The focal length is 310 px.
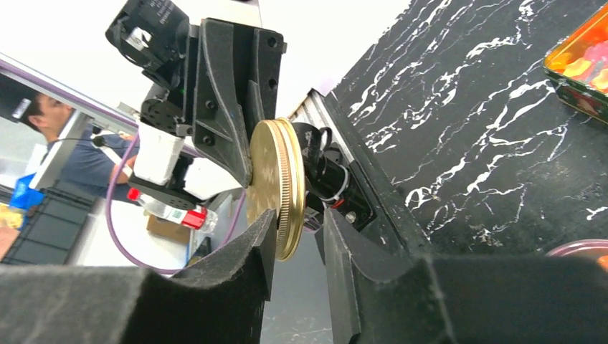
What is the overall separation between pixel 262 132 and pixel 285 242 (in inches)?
2.52

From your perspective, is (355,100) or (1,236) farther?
(1,236)

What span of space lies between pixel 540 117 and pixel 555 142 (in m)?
0.036

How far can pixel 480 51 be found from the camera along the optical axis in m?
0.423

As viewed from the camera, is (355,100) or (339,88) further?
(339,88)

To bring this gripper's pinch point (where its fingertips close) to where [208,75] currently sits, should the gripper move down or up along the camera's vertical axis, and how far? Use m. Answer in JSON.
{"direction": "up", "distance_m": 0.091}

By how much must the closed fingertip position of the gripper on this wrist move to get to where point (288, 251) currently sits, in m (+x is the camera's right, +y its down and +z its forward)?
(-0.006, 0.020, 0.009)

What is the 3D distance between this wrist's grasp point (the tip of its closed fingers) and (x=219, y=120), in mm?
130

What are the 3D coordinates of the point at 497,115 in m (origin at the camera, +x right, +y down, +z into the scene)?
(0.227, -0.070, 0.363)

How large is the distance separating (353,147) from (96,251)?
92.31 inches

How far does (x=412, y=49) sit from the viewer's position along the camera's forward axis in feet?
1.772

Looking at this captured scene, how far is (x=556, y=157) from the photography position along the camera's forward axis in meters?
0.297

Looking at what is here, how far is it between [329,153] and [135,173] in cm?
33.1

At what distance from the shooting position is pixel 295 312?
1.552ft

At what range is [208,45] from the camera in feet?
0.717

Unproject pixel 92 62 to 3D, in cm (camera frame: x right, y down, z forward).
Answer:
(-42.0, -22.2, 60.7)

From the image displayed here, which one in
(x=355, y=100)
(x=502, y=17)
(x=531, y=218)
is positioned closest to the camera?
(x=531, y=218)

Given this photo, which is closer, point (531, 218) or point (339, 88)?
point (531, 218)

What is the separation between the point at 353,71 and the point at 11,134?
2.786m

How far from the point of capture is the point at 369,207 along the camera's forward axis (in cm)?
44.9

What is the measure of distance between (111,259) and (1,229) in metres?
0.633

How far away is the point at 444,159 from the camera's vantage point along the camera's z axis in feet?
1.285

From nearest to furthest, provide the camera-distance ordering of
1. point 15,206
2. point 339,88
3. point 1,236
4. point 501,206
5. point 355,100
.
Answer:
point 501,206 < point 355,100 < point 339,88 < point 1,236 < point 15,206

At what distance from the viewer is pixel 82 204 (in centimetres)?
231.0

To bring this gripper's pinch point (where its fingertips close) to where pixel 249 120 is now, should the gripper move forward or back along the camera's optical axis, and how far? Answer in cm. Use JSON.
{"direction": "forward", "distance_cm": 9.2}

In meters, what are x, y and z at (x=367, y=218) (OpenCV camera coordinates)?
(0.090, 0.062, 0.444)

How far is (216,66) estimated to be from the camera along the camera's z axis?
222mm
